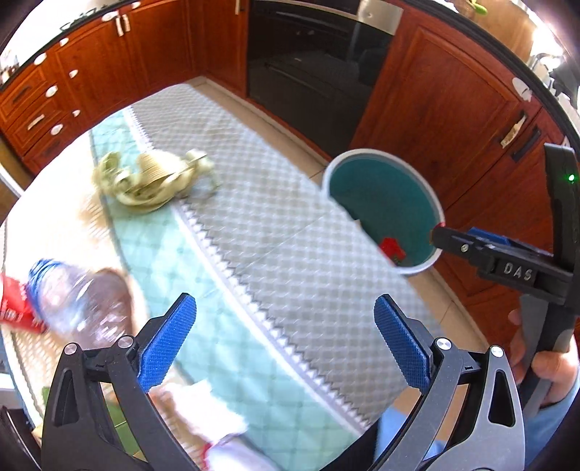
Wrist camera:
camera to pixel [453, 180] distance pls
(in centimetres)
Approx. 45.0 centimetres.
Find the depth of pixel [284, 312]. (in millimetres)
Approx. 186 millimetres.
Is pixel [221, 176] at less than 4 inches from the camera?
No.
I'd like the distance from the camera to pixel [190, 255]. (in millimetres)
Approx. 200 millimetres.
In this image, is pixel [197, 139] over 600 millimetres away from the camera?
No.
